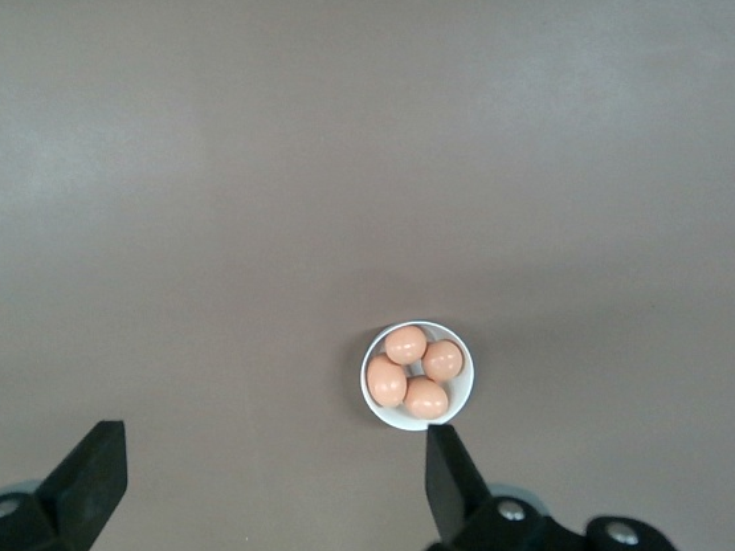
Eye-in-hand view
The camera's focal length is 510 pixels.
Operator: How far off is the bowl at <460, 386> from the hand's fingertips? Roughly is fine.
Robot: 0.43 m
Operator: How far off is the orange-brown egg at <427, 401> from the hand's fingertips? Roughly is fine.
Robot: 0.40 m
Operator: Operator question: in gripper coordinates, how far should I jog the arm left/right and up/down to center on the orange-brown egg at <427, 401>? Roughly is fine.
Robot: right by 0.13 m / down by 0.14 m
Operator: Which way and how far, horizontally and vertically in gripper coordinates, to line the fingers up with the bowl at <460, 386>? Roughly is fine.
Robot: right by 0.17 m / down by 0.13 m
